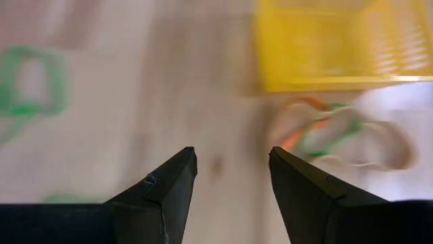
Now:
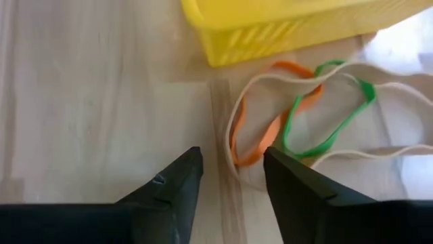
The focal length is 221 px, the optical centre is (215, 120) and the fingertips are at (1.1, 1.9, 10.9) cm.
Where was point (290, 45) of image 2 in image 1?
[316, 88]
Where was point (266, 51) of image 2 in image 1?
[301, 89]
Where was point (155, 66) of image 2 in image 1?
[231, 84]
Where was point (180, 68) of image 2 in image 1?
[246, 89]
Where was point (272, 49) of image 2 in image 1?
[305, 88]
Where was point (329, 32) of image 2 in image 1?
[339, 88]
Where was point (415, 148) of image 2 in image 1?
[375, 165]
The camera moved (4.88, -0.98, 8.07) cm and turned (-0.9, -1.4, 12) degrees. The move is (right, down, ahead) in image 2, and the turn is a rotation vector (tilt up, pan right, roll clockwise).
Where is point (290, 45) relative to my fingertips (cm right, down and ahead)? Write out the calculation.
Same point in image 1: (316, 88)
Lens distortion: small
With the camera's turn undone = (316, 88) rotated by (0.9, 1.4, -12) degrees = (313, 63)
Shift in x = 313 − 290 = 23 px
Pixels from centre = 313 − 215 = 98 px
Depth = (focal length × move right − pixels from centre × move ahead) / shift = (221 × 4.88 − 98 × 8.07) / 23 = (1078.48 − 790.86) / 23 = 287.62 / 23 = 12.5 cm
Right of the camera = (x − centre x) × depth / focal length = (290 − 215) × 12.5 / 221 = 4.2 cm
Down from the camera = (y − centre y) × depth / focal length = (45 − 120) × 12.5 / 221 = -4.2 cm
Offset = (right, down, depth) − fingertips = (4.2, -4.2, 12.5) − (1.1, 1.9, 10.9) = (3.1, -6.1, 1.6) cm
Is that point where the fingertips would close? no
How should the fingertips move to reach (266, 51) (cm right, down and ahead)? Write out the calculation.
Same point in image 1: (301, 89)
Lens distortion: small
With the camera's turn undone = (301, 89) rotated by (0.9, 1.4, -12) degrees = (299, 67)
Shift in x = 299 − 266 = 33 px
Pixels from centre = 299 − 215 = 84 px
Depth = (focal length × move right − pixels from centre × move ahead) / shift = (221 × 4.88 − 84 × 8.07) / 33 = (1078.48 − 677.88) / 33 = 400.6 / 33 = 12.1 cm
Right of the camera = (x − centre x) × depth / focal length = (266 − 215) × 12.1 / 221 = 2.8 cm
Down from the camera = (y − centre y) × depth / focal length = (51 − 120) × 12.1 / 221 = -3.8 cm
Offset = (right, down, depth) − fingertips = (2.8, -3.8, 12.1) − (1.1, 1.9, 10.9) = (1.7, -5.7, 1.2) cm
Is that point where the fingertips would close? no
